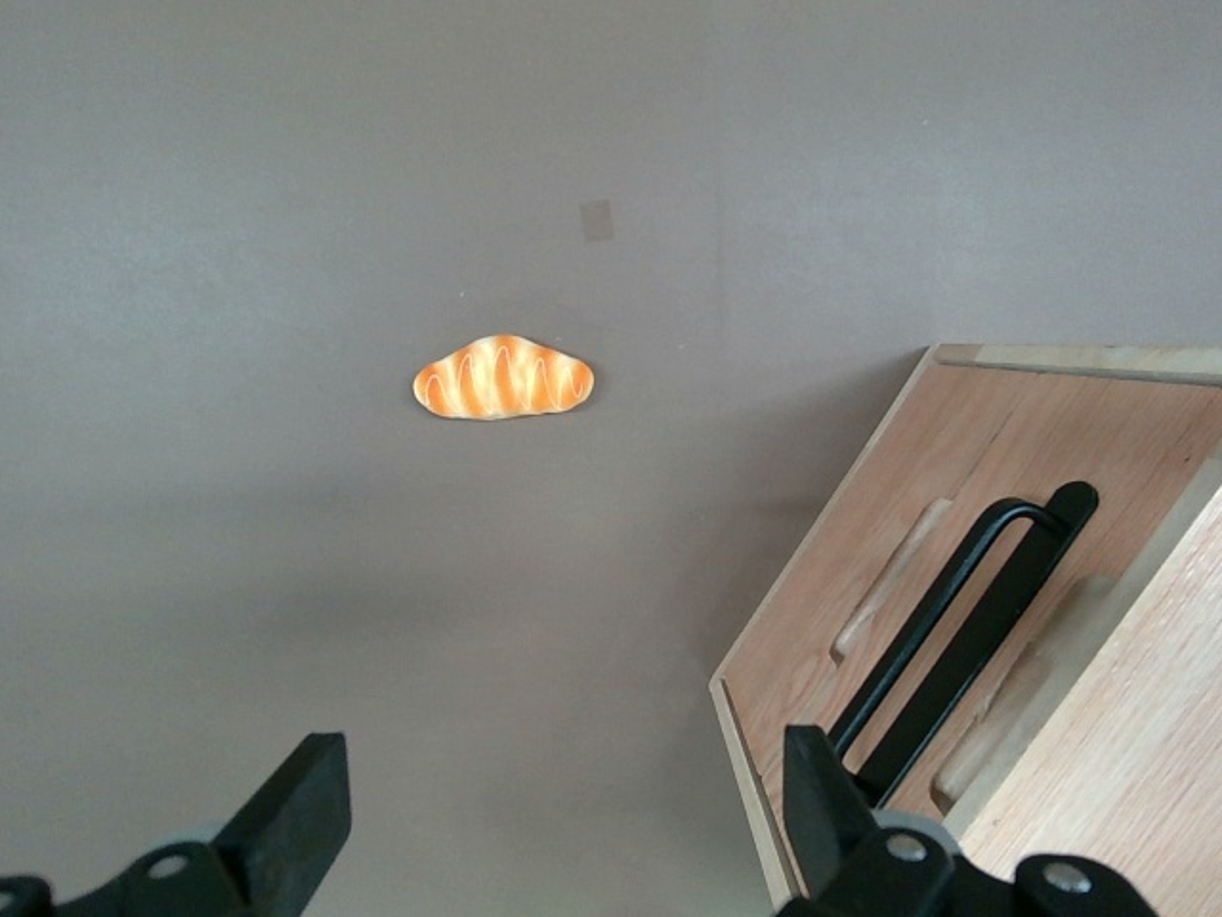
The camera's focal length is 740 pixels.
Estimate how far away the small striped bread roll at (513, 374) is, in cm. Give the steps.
True span: about 13.2 cm
Opposite edges: (414, 385), (589, 367)
Span in pixels = sqrt((589 - 414)^2 + (385 - 367)^2) = 176 px
Depth = focal length * true span / span in pixels = 740 * 13.2 / 176 = 55.5 cm
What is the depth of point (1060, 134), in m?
0.56
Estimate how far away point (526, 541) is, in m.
0.60
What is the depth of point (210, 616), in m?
0.61
